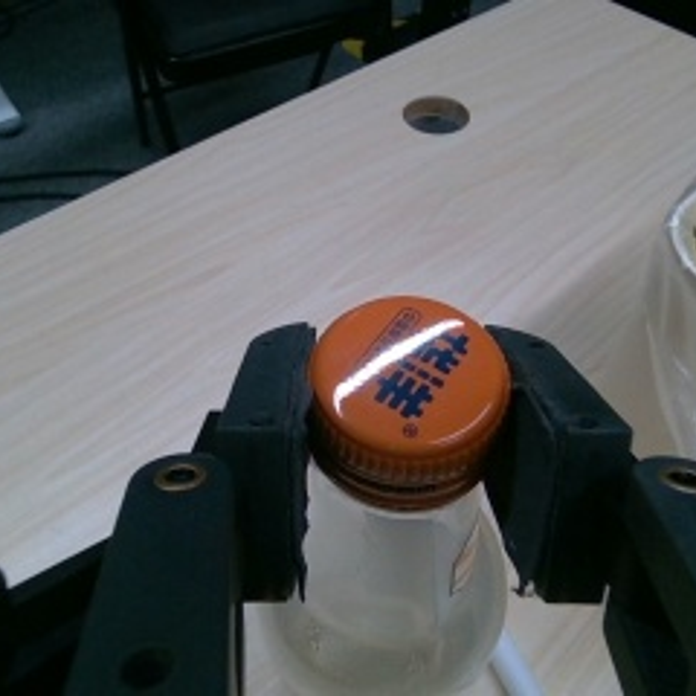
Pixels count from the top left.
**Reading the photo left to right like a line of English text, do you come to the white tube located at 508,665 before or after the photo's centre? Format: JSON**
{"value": "after"}

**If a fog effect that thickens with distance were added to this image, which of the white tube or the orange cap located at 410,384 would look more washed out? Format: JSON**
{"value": "the white tube"}

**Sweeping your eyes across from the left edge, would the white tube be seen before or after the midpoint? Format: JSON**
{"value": "after"}

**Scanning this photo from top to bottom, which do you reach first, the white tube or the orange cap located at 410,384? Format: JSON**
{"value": "the orange cap"}

